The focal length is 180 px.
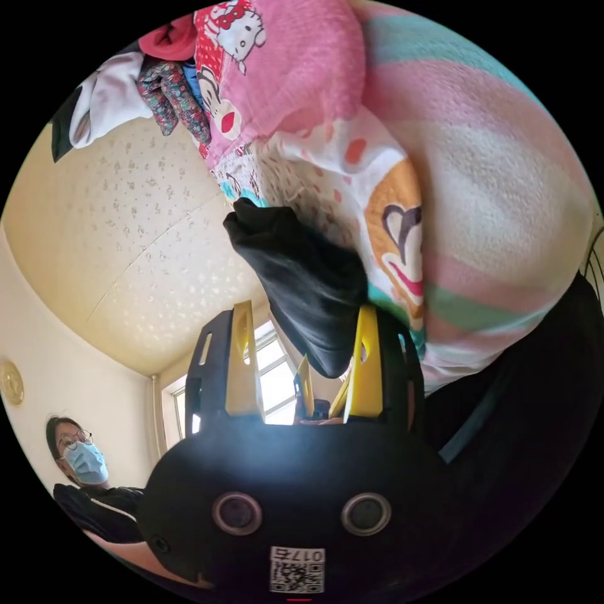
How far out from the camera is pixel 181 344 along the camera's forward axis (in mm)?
1998

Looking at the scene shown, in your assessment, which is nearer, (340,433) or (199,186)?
(340,433)

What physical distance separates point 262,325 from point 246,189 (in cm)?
173.4

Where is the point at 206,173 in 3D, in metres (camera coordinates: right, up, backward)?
(-0.686, 0.992, -0.967)

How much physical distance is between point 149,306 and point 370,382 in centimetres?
207.8

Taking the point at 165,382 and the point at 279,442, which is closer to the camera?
the point at 279,442

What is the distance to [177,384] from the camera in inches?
80.64

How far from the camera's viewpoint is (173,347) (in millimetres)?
1948

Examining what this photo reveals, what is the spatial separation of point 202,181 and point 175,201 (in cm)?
26.0

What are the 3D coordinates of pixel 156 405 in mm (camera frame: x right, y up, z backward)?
(-2013, -1365, -1754)

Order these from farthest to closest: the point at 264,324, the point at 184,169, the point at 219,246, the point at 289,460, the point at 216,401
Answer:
the point at 264,324
the point at 219,246
the point at 184,169
the point at 216,401
the point at 289,460

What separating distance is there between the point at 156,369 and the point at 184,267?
176.8cm

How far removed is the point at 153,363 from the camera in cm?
190.9

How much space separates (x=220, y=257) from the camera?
1533 millimetres

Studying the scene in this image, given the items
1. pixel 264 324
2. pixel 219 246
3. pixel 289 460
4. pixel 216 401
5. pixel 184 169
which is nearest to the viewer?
pixel 289 460

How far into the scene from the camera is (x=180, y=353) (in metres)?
2.09

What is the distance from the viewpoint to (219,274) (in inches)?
65.02

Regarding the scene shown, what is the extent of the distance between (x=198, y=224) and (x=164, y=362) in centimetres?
200.2

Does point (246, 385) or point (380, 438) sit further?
point (246, 385)

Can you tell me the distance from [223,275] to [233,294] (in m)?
0.28

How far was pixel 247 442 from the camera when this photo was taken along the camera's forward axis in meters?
0.04

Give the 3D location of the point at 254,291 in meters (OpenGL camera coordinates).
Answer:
(-0.530, 0.193, -2.026)

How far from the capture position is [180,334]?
74.18 inches
